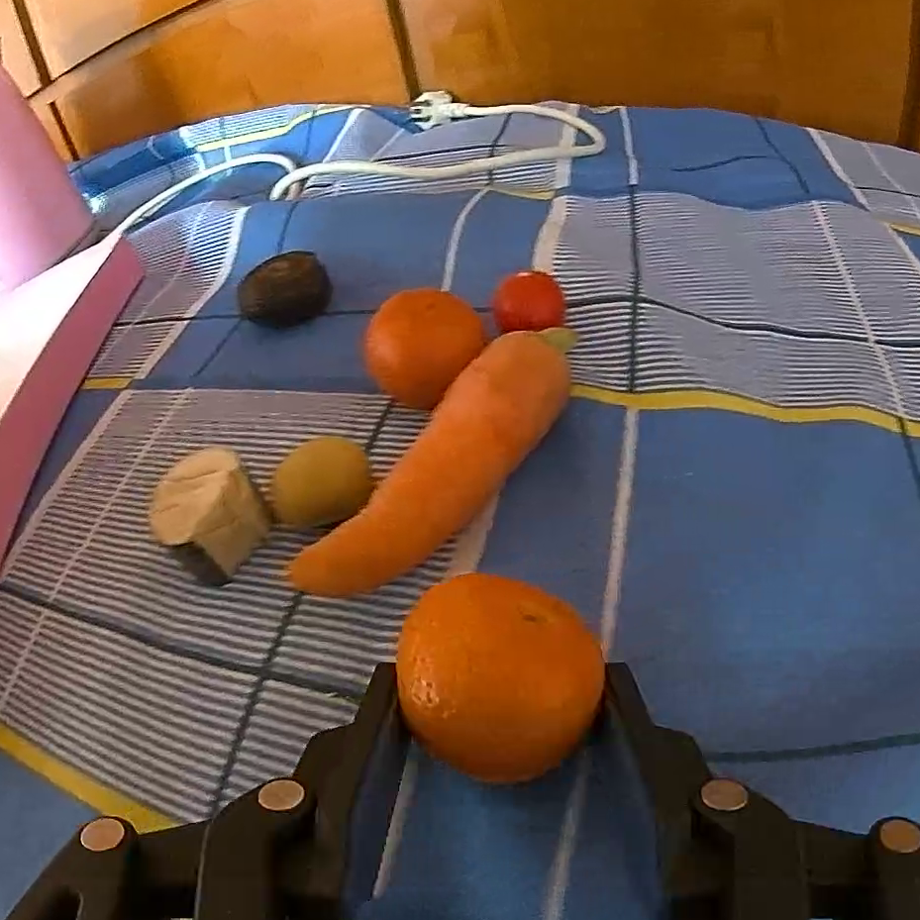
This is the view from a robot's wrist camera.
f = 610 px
Is the carrot @ <499, 408> wider than a width of 1.3 cm? yes
Using the wrist camera's axes, express the position of the carrot @ <499, 408> relative to the small red tomato @ <526, 300> as left/right, up/down and forward/back distances. Give it in cm. Roughly is fine. Positive means right and down and forward. -1, 4, -4
